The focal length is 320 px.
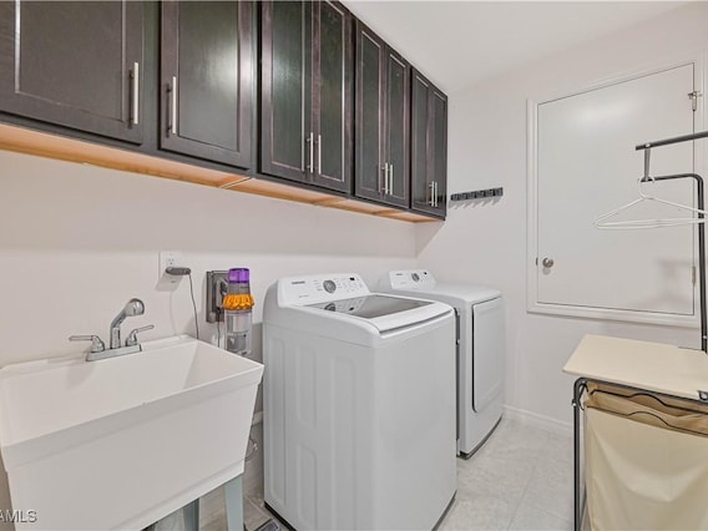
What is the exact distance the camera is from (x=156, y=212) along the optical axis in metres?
1.31

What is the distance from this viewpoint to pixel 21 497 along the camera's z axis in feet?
2.08

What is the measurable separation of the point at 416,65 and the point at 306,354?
2.17 metres

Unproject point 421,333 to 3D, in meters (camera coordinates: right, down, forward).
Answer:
(0.28, 0.28, 1.31)

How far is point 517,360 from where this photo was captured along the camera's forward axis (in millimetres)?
2382

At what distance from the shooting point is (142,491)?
0.80 metres

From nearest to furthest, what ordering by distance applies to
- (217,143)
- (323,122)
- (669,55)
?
(217,143) < (323,122) < (669,55)

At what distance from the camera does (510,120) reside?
242 cm

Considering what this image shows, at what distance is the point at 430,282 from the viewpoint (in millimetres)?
2622

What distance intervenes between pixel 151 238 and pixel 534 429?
266cm

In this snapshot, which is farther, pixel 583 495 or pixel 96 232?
pixel 583 495

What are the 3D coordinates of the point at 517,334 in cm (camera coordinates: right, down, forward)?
(122, 51, 238)

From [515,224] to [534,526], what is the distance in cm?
180

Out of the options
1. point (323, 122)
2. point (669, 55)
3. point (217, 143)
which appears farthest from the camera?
point (669, 55)

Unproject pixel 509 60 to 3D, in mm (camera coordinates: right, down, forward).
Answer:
(1107, -1465, 2287)

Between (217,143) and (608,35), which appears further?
(608,35)

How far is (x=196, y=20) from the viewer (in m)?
1.08

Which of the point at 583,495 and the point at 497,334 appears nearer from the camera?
the point at 583,495

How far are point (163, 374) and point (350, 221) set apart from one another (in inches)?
57.9

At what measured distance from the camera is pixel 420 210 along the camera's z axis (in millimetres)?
2303

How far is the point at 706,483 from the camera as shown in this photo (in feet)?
3.58

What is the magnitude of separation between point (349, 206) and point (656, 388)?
1645mm

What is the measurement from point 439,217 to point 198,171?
1.89m
